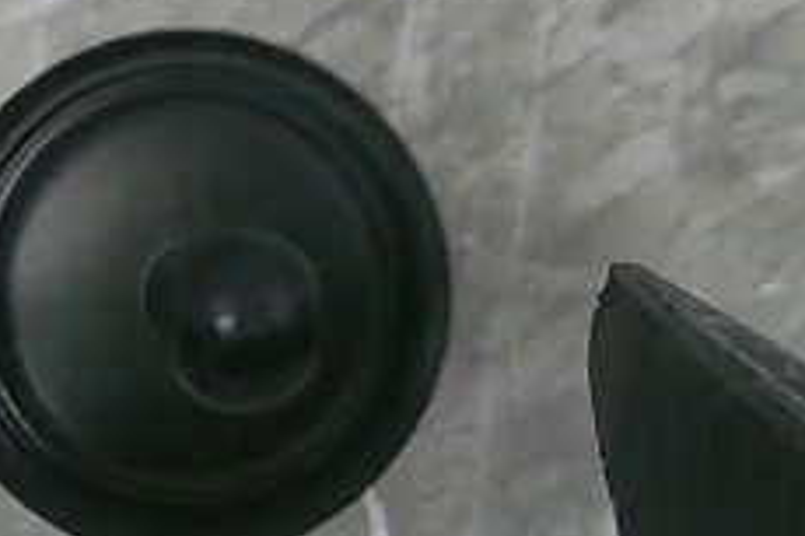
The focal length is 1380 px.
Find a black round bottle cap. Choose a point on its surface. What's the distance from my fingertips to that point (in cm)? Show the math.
Where the fingertips would meet: at (189, 287), depth ≈ 14.9 cm
Black round bottle cap: at (190, 271), depth ≈ 12.3 cm
Forward = object depth - fingertip depth = 12.3 - 14.9 = -2.6 cm
Right of the fingertips ≈ 0.1 cm
Down from the fingertips ≈ -0.5 cm
Straight-line distance = √(forward² + right² + down²) = √((-2.6)² + 0.1² + (-0.5)²) = 2.6 cm
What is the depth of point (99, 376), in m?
0.150
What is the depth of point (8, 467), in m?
0.153
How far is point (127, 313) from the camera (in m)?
0.150
